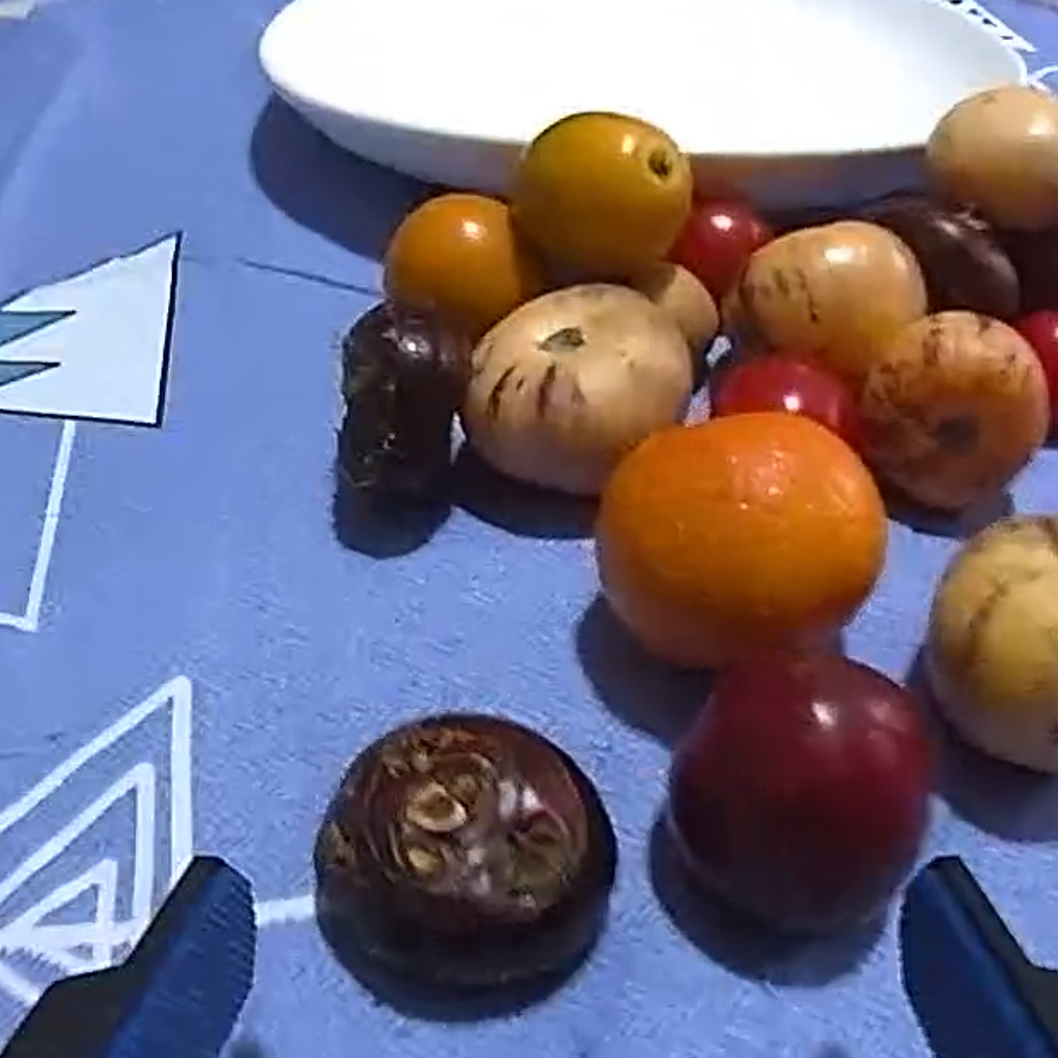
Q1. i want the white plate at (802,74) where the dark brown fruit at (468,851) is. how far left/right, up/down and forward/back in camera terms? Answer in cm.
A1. Left: 10.1 cm / down: 23.3 cm / back: 21.5 cm

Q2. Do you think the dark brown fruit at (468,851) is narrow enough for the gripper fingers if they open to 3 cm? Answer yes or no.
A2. No

